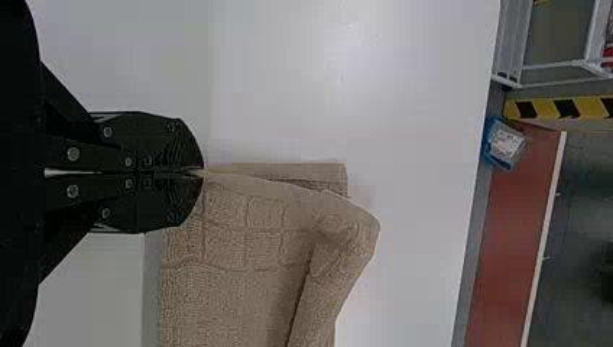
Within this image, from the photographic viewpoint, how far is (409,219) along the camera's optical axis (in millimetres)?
337

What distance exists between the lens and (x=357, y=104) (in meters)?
0.282

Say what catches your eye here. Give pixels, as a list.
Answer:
- towel (232,246)

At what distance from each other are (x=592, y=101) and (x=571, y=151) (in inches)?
47.93

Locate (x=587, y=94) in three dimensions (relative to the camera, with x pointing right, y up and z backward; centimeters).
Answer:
(135.8, 37.5, -149.8)

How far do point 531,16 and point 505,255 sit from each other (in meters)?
1.486

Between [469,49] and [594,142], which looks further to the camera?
[594,142]

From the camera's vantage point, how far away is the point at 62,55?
0.174 meters

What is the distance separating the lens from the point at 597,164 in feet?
9.104

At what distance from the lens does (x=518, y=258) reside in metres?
2.217

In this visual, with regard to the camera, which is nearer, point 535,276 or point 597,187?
point 535,276

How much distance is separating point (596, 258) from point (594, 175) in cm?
95.2

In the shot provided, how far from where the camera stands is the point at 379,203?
1.023ft

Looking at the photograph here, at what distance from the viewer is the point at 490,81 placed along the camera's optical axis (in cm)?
173.6

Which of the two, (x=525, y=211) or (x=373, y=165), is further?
(x=525, y=211)

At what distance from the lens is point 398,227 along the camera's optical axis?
33.1 centimetres

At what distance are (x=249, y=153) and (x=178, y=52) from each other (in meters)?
0.083

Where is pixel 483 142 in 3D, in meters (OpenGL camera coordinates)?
(0.980, 0.165, -1.724)
